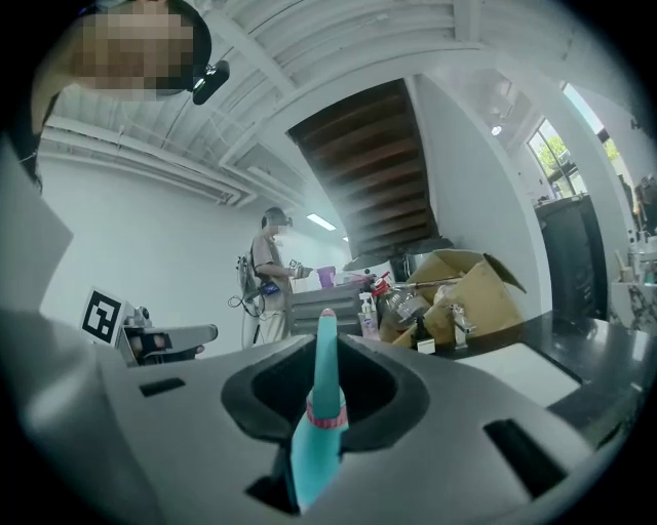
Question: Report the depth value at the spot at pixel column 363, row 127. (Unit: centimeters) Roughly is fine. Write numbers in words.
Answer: One hundred twenty-seven centimetres

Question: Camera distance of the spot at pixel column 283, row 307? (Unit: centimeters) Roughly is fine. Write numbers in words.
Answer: One hundred eight centimetres

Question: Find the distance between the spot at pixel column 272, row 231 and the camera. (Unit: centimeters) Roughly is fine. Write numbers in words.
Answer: One hundred twenty-two centimetres

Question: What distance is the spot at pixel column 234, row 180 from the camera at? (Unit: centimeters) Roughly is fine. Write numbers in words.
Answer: One hundred fifty-four centimetres

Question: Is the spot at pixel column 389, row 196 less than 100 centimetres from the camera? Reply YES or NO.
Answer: NO

